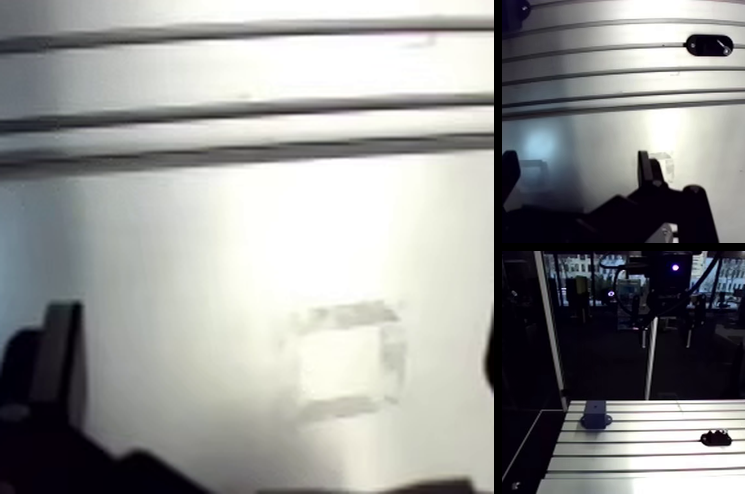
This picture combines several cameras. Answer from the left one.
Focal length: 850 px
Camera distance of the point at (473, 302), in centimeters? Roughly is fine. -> around 59 cm
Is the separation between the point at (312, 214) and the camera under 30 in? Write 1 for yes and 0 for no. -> 1
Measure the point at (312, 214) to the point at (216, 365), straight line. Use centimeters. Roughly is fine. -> around 13 cm
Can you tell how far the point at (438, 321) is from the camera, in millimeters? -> around 595 mm
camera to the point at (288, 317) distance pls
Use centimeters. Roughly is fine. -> around 57 cm
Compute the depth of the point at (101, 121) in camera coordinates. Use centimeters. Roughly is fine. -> around 50 cm
